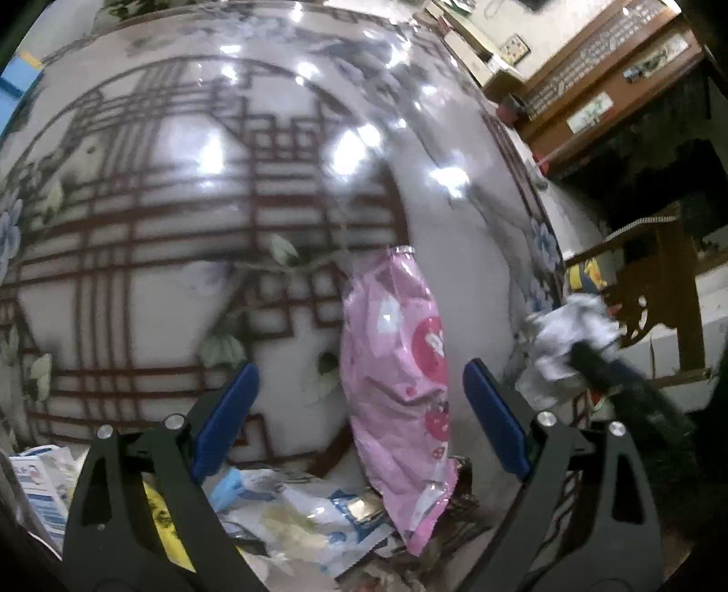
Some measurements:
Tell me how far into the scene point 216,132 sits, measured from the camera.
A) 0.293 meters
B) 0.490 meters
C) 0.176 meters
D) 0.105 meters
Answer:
C
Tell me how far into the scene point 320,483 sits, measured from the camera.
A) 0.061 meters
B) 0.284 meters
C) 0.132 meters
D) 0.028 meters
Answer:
C
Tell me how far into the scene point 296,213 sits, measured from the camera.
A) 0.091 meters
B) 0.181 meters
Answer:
B
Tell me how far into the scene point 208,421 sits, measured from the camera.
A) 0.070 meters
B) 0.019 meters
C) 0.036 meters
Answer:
A
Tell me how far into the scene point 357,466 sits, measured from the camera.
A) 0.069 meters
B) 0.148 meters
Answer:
B
